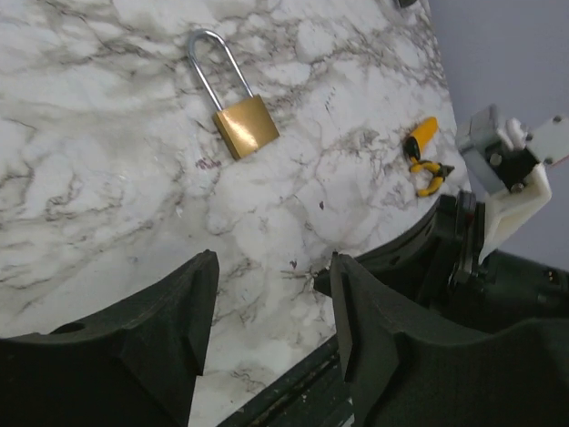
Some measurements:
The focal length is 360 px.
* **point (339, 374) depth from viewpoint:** 39.2 cm
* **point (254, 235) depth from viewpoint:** 33.6 cm
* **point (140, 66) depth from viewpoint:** 28.1 cm
